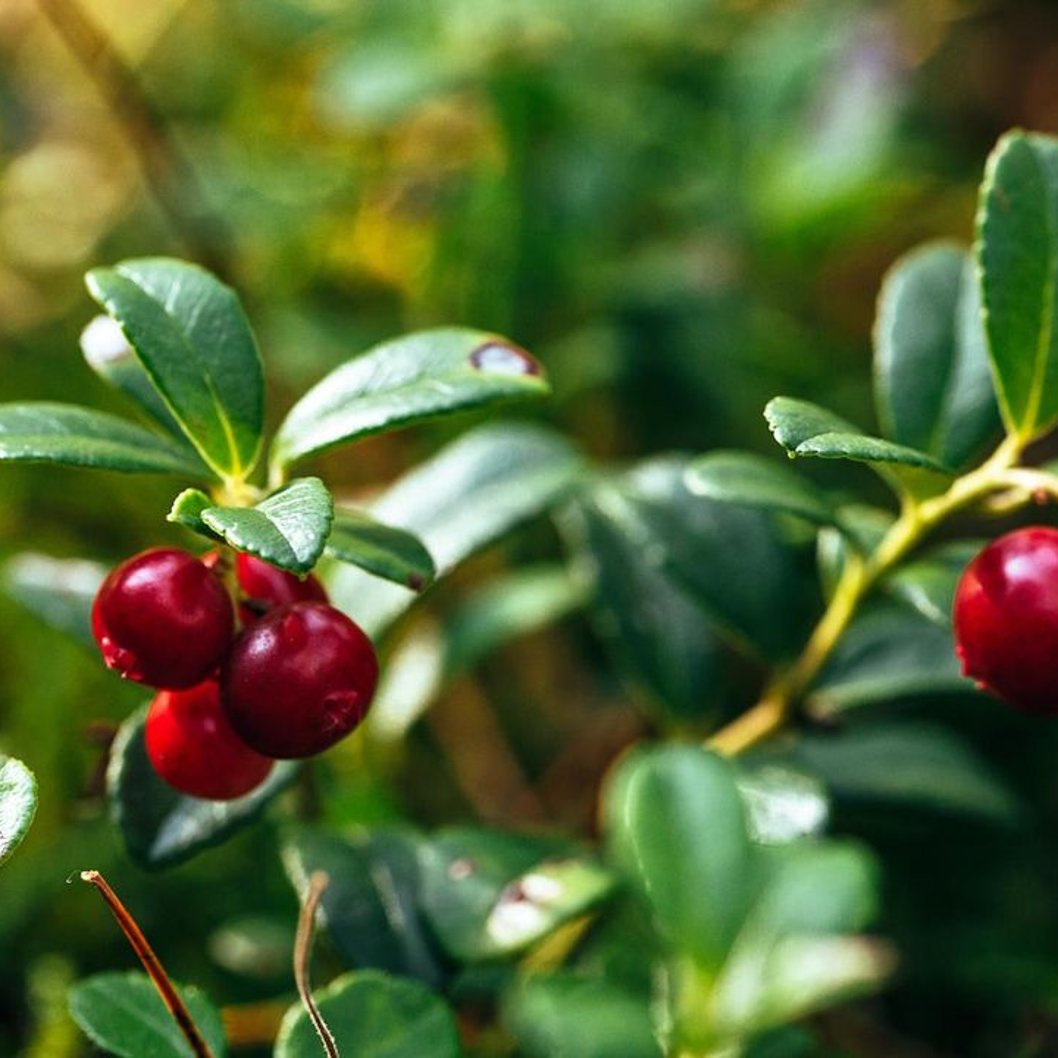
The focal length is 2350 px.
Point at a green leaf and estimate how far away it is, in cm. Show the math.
Position in the image: (1045, 275)
Opposite edges: (1045, 135), (1045, 429)
Span in the image = 429 - 135 = 294 px
True span ≈ 1.4 cm
Distance from the camera = focal length · true span / span in the image = 2350 · 1.4 / 294 = 11.2 cm
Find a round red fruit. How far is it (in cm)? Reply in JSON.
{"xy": [1032, 617], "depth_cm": 10.0}
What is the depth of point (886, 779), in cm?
13.3
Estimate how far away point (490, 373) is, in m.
0.106
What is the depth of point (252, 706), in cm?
9.9
